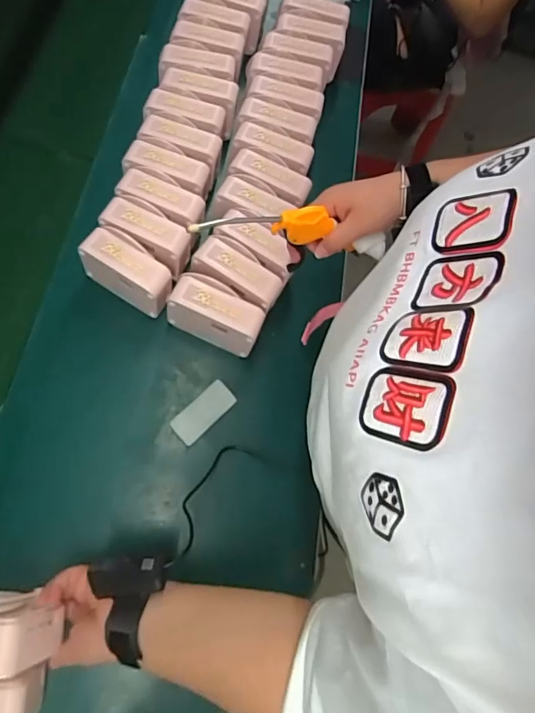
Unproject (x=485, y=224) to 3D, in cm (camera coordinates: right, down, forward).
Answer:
(12.9, -8.0, 28.1)

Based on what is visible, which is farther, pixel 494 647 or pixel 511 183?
pixel 511 183

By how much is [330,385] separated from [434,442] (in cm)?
11.9

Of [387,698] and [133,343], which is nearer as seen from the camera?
[387,698]

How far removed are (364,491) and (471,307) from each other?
4.65 inches

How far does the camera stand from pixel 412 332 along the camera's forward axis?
0.934ft

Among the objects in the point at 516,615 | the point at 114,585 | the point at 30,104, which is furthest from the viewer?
the point at 30,104

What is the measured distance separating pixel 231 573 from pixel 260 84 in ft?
2.32

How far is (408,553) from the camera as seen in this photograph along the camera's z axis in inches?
9.63

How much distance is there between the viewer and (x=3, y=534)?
59.6cm

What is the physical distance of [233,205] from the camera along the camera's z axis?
65.0 centimetres

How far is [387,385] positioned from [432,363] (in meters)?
0.03

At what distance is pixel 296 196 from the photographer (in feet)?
2.21

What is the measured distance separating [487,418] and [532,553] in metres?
0.06

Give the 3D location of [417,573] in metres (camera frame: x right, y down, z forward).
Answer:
(0.067, 0.096, 0.237)

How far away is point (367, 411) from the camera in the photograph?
0.950 ft

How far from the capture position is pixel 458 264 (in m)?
0.29

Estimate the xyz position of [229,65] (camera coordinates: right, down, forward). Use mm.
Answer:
(-62, -480, 709)

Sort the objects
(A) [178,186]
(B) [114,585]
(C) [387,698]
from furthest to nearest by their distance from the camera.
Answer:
(A) [178,186]
(B) [114,585]
(C) [387,698]

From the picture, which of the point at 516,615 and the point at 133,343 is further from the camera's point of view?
the point at 133,343

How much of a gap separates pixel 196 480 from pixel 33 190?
53.6 cm

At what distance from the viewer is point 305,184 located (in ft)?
2.23

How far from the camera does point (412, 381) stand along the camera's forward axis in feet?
0.90
